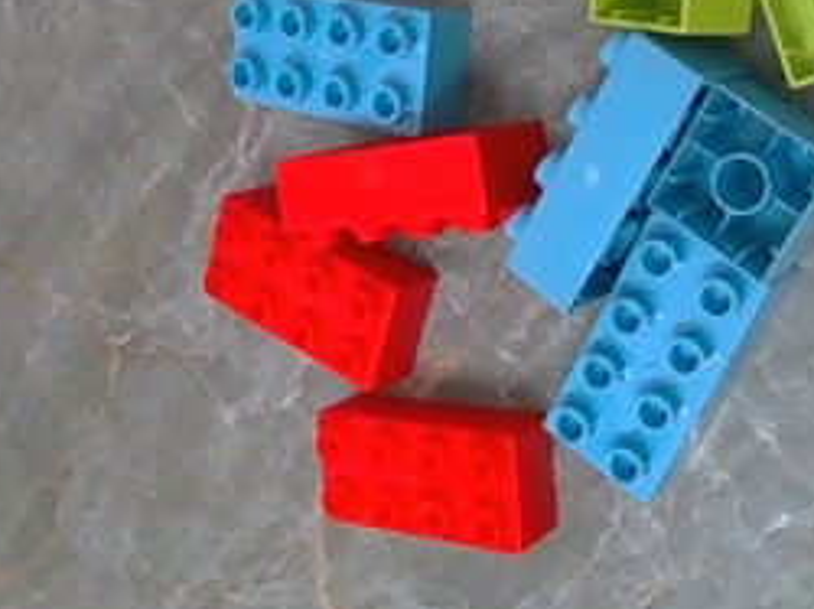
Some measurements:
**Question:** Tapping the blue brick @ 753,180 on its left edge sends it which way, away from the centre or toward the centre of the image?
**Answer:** Away from the centre

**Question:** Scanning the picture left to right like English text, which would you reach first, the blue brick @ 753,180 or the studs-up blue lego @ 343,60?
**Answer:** The studs-up blue lego

